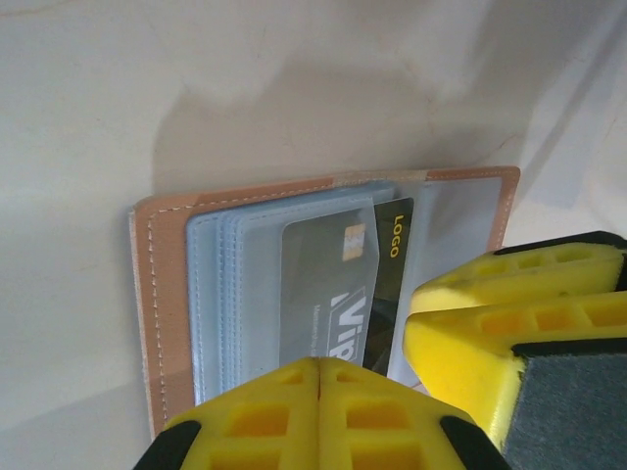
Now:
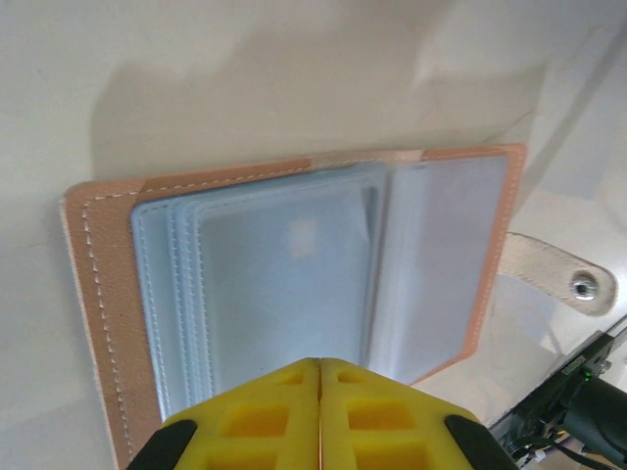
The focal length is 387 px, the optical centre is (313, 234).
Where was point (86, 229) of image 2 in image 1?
[150, 238]
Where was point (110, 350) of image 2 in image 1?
[158, 345]
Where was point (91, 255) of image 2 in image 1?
[151, 260]
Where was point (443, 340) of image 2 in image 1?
hidden
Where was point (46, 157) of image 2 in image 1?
[119, 175]
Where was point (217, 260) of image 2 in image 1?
[255, 266]
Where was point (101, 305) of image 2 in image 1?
[155, 305]
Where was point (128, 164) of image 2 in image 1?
[183, 182]
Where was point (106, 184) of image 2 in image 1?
[166, 199]
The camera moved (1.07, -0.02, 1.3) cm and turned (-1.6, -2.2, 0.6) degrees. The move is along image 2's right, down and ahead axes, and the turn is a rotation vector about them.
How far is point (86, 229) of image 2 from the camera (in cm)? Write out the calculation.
Match in image 1: (150, 238)
Lens distortion: small
Corrected for the turn = (150, 238) rotated by (1.6, 2.2, -0.6) degrees = (167, 229)
Shift in x = 167 - 86 = 81 px
Pixels from centre = 167 - 313 = -146 px
Depth = (focal length * move right - pixels from centre * move ahead) / shift = (387 * 1.07 - (-146) * 1.3) / 81 = (414.09 - (-189.8)) / 81 = 603.89 / 81 = 7.5 cm
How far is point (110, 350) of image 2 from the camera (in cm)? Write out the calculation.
Match in image 1: (158, 345)
Lens distortion: small
Corrected for the turn = (158, 345) rotated by (1.6, 2.2, -0.6) degrees = (177, 333)
Shift in x = 177 - 110 = 67 px
Pixels from centre = 177 - 313 = -136 px
Depth = (focal length * move right - pixels from centre * move ahead) / shift = (387 * 1.07 - (-136) * 1.3) / 67 = (414.09 - (-176.8)) / 67 = 590.89 / 67 = 8.8 cm
